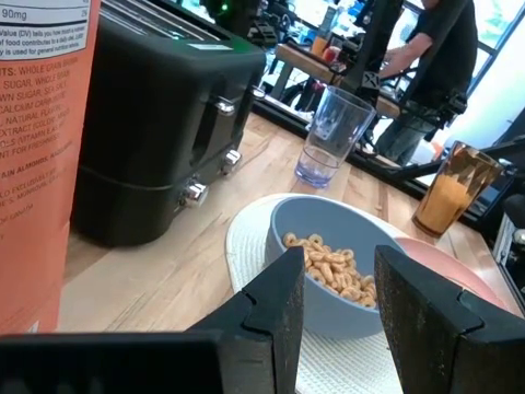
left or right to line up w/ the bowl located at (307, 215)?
left
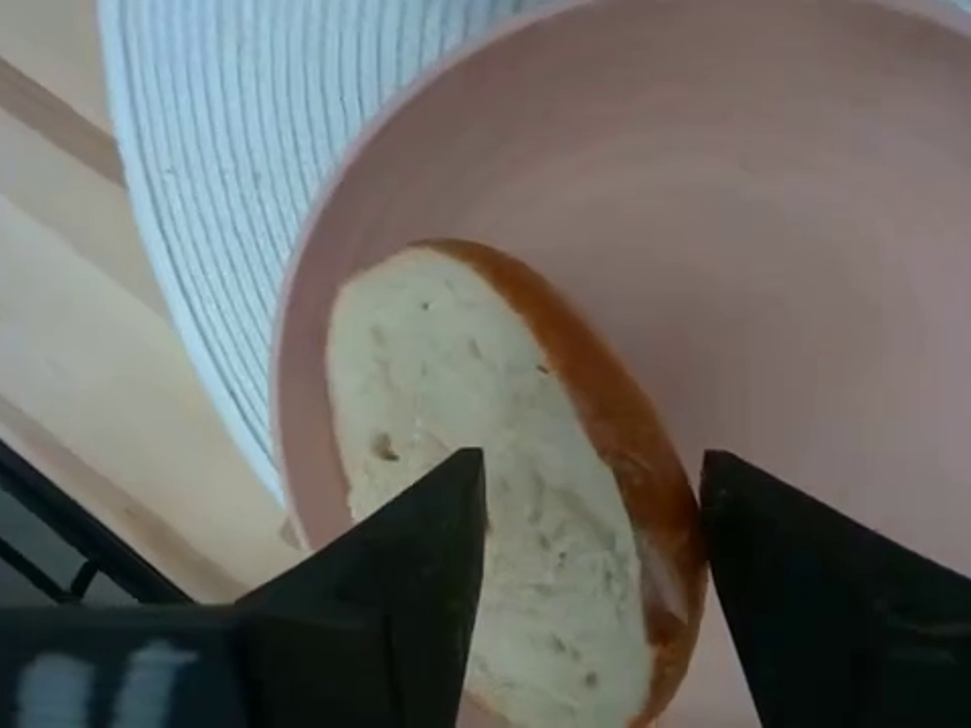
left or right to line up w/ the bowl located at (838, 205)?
right
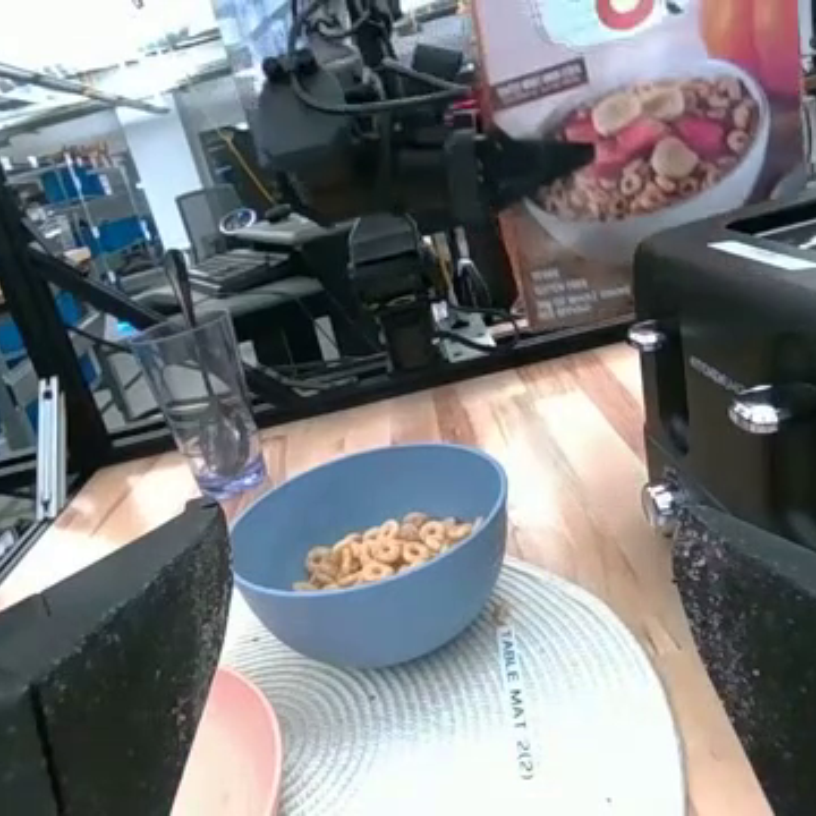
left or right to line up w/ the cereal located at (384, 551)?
left
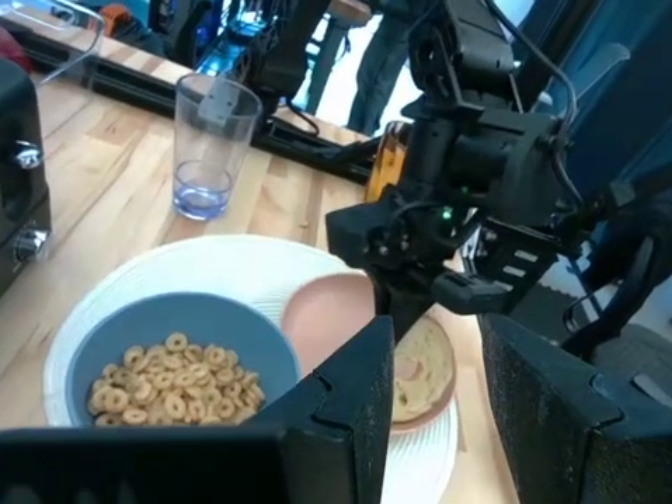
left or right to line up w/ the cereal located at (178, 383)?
left
